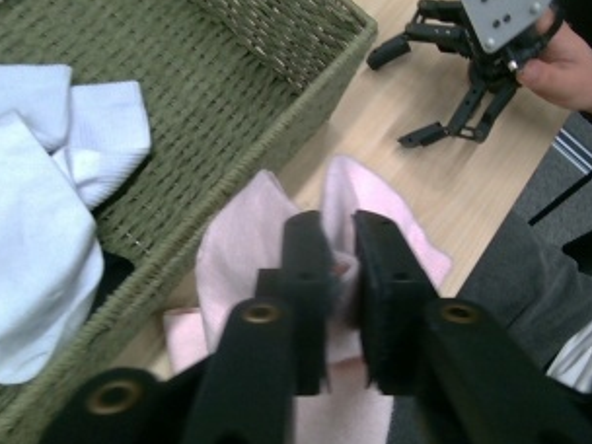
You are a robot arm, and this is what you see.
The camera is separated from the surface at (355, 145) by 38.6 cm.
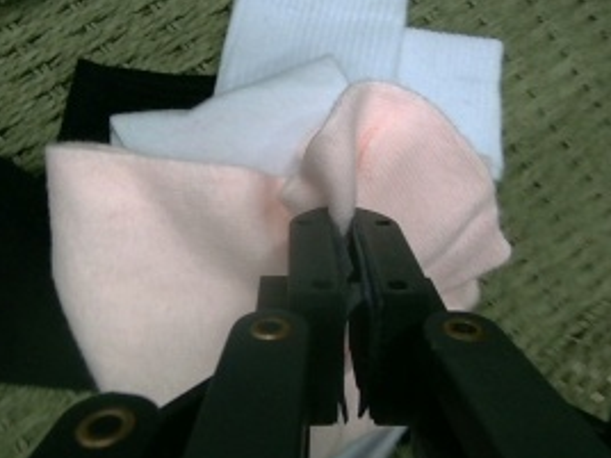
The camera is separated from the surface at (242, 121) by 17.3 cm.
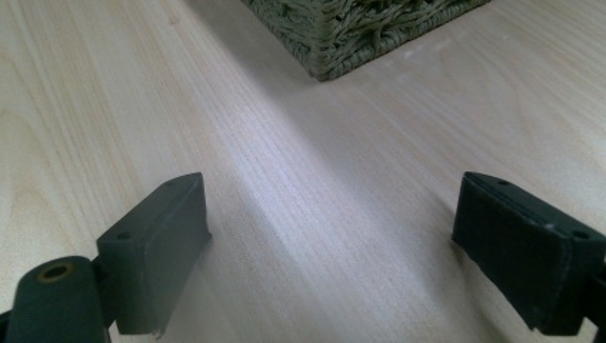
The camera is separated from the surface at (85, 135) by 12.8 cm.
